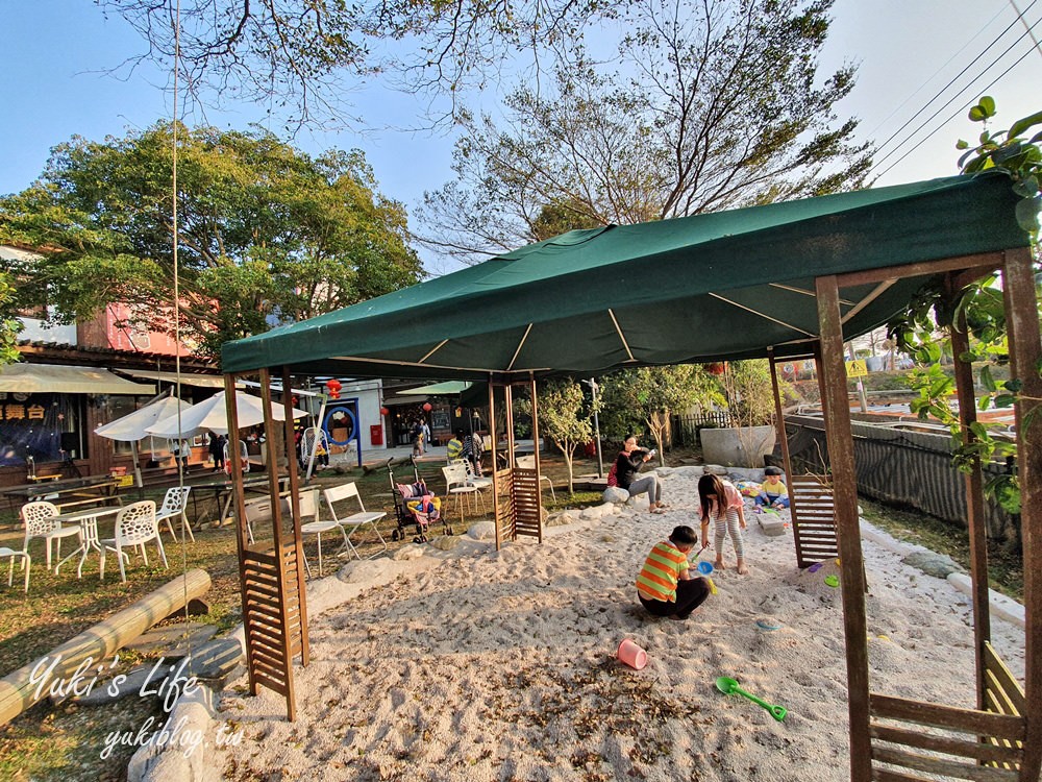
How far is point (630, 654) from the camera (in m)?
2.90
